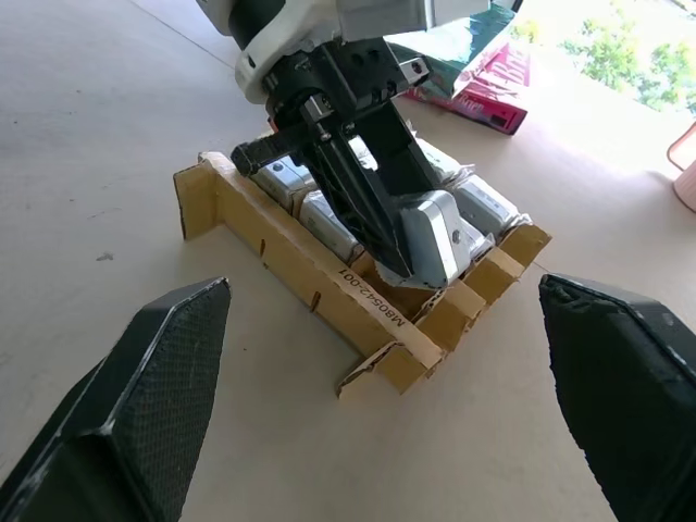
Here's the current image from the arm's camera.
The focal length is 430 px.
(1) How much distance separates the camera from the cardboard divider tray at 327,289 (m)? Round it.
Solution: 0.23 m
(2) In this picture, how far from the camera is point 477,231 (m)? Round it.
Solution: 0.26 m
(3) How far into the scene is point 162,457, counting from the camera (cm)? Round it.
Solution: 6 cm
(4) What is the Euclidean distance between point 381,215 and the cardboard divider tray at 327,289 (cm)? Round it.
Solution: 6 cm
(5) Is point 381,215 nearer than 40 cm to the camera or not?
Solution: yes
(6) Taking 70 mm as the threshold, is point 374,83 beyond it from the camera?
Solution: yes
